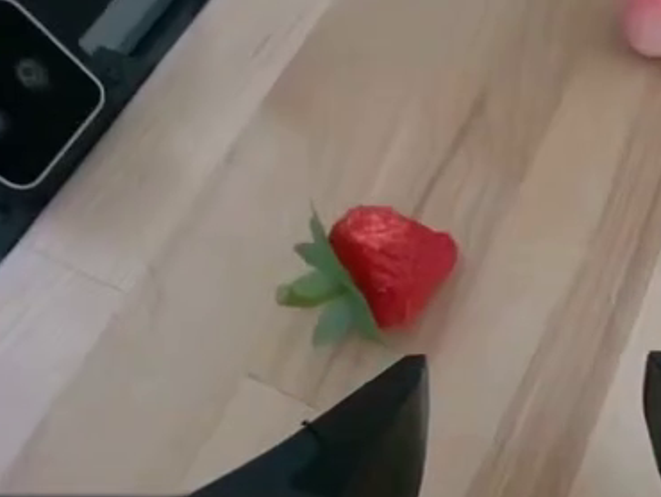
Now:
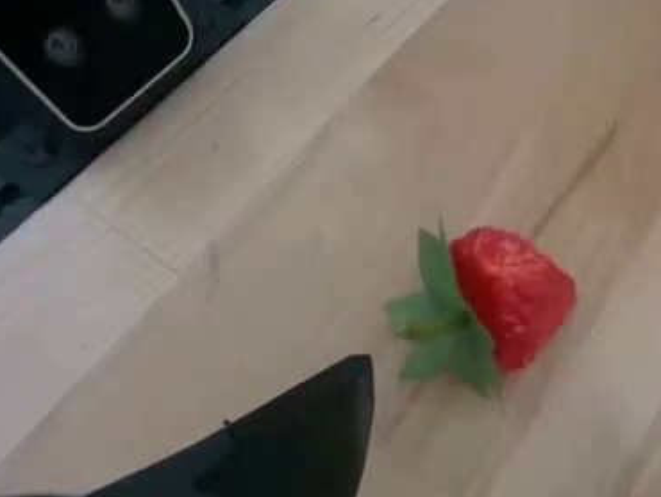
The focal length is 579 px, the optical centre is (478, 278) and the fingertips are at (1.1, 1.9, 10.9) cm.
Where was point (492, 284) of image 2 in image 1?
[362, 253]
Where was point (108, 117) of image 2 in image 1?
[42, 173]
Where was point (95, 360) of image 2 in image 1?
[68, 376]
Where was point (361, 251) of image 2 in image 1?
[273, 245]
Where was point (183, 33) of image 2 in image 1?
[95, 90]
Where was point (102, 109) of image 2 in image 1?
[37, 168]
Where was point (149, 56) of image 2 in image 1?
[67, 114]
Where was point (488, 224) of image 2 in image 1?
[367, 201]
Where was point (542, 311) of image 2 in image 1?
[410, 267]
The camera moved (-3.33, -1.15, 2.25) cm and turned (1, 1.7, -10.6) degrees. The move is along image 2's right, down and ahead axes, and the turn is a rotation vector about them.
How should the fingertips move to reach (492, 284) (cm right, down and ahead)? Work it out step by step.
In image 1: (362, 253)
Lens distortion: small
Without the rotation = (362, 253) rotated by (-1, -1.7, 10.6) degrees = (350, 240)
Shift in x = 350 − 492 = -142 px
Pixels from centre = 350 − 478 = -128 px
Depth = (focal length × move right − pixels from centre × move ahead) ÷ shift = (579 × (-3.33) − (-128) × 2.25) ÷ (-142) = (-1928.07 − (-288)) ÷ (-142) = -1640.07 ÷ (-142) = 11.5 cm
Right of the camera = (x − centre x) × depth ÷ focal length = (492 − 478) × 11.5 ÷ 579 = 0.3 cm
Down from the camera = (y − centre y) × depth ÷ focal length = (284 − 278) × 11.5 ÷ 579 = 0.1 cm
From the fingertips = (right, down, depth) − fingertips = (0.3, 0.1, 11.5) − (1.1, 1.9, 10.9) = (-0.8, -1.8, 0.6) cm
Is that point where the fingertips would close? maybe
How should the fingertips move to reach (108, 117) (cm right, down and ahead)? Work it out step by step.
In image 1: (42, 173)
Lens distortion: small
Without the rotation = (42, 173) rotated by (-1, -1.7, 10.6) degrees = (43, 100)
Shift in x = 43 − 108 = -65 px
Pixels from centre = 43 − 478 = -435 px
Depth = (focal length × move right − pixels from centre × move ahead) ÷ shift = (579 × (-3.33) − (-435) × 2.25) ÷ (-65) = (-1928.07 − (-978.75)) ÷ (-65) = -949.32 ÷ (-65) = 14.6 cm
Right of the camera ≈ -9.5 cm
Down from the camera ≈ -4.1 cm
From the fingertips = (right, down, depth) − fingertips = (-9.5, -4.1, 14.6) − (1.1, 1.9, 10.9) = (-10.6, -6.0, 3.7) cm
Is that point where the fingertips would close? no
